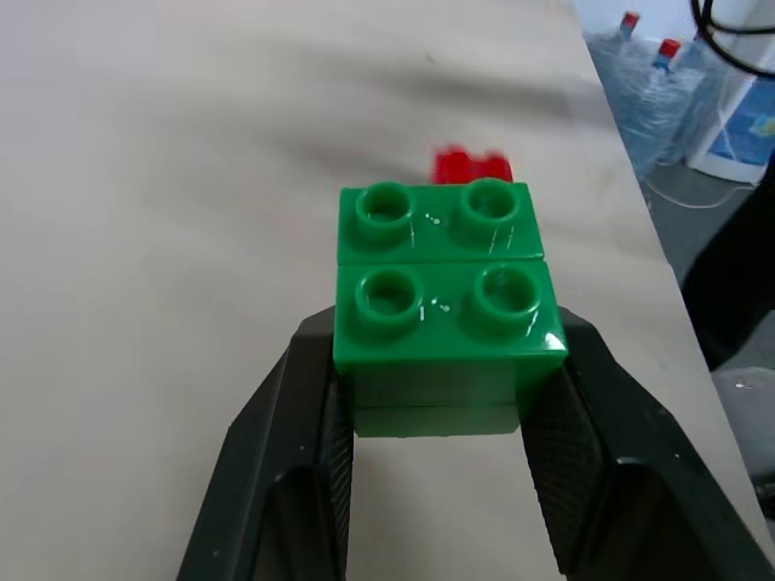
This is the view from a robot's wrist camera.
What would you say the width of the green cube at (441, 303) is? Around 3 centimetres, I'd say.
